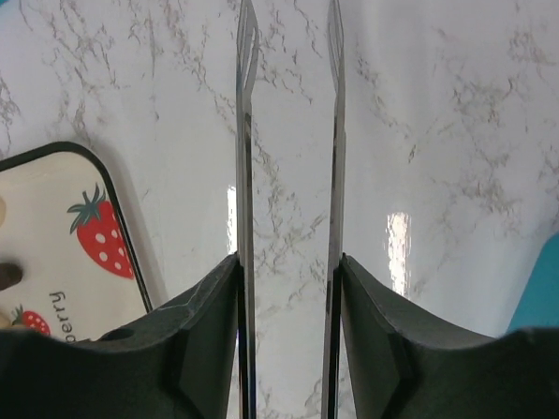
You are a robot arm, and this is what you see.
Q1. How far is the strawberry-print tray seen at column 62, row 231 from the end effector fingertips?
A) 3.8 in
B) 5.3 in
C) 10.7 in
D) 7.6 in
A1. C

